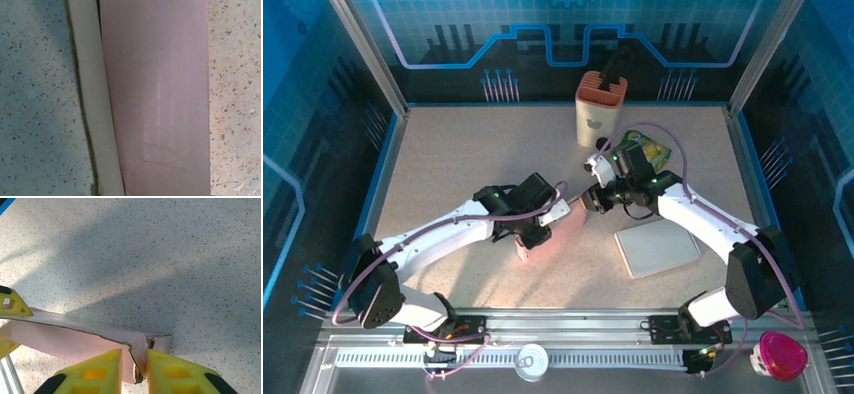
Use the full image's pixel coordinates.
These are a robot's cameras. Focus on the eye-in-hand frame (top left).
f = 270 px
distance the long pink panel at (x=158, y=85) to the spot at (x=222, y=23) (mm):
147
distance the spot at (x=16, y=105) to the spot at (x=111, y=43) (mm):
187
distance the spot at (x=155, y=117) to the spot at (x=107, y=101) (mm):
13
distance the spot at (x=13, y=136) to the spot at (x=55, y=36) (mm):
90
distant one of the long pink panel at (x=158, y=85), the spot at (x=13, y=136):
spot at (x=13, y=136)
closer to camera (the spot at (x=111, y=43) vs the spot at (x=55, y=36)):
spot at (x=111, y=43)
depth to the spot at (x=155, y=117) (mm):
68
the spot at (x=222, y=23) range from camera (mm):
190
